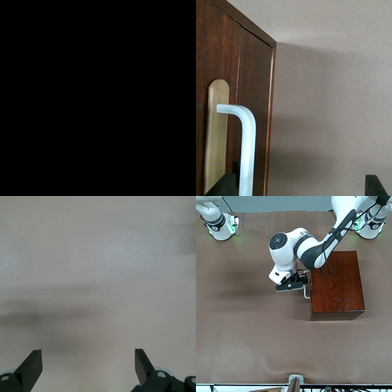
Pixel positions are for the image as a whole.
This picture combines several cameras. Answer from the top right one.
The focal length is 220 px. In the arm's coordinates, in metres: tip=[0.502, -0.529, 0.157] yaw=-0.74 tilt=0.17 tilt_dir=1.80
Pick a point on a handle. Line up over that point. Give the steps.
Handle: pixel (247, 158)
Going straight down, the gripper lands at: (322, 145)
Error right in the image ≈ -0.046 m
Error up in the image ≈ 0.018 m, after correcting for the viewing angle (in raw pixels, the point is below the landing spot)
Image right, in the arm's axes = (cos(yaw), sin(yaw)) = (cos(-0.74), sin(-0.74)) = (0.738, -0.674)
Image up, in the arm's axes = (-sin(yaw), cos(yaw)) = (0.674, 0.738)
Move = error right × image right + error up × image up = -0.046 × (0.738, -0.674) + 0.018 × (0.674, 0.738) = (-0.022, 0.044) m
Goal = tip + move = (0.502, -0.529) + (-0.022, 0.044) = (0.480, -0.485) m
Length of the move = √((-0.022)² + 0.044²) = 0.049 m
Lined up before moving (within 0.02 m)? 0.049 ≥ 0.02, so no
